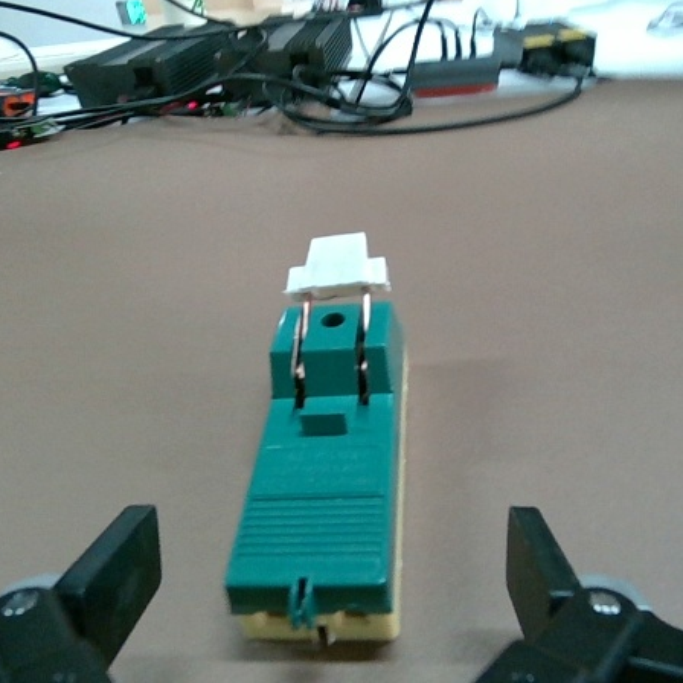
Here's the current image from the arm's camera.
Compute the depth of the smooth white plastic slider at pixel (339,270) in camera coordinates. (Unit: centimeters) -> Estimated at 22.1 centimeters.
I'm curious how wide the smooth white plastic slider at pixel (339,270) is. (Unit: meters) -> I'd put it at 0.037 meters.
